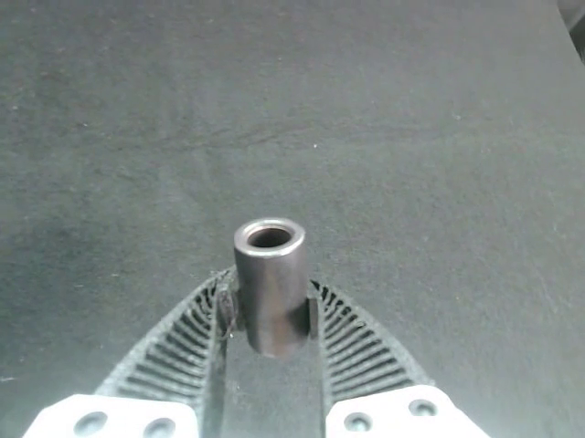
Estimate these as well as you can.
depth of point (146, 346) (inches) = 3.7
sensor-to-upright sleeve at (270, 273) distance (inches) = 4.4
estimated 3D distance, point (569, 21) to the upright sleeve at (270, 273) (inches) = 28.6
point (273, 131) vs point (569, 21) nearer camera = point (273, 131)
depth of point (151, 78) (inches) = 9.5
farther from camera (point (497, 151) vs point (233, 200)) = point (497, 151)
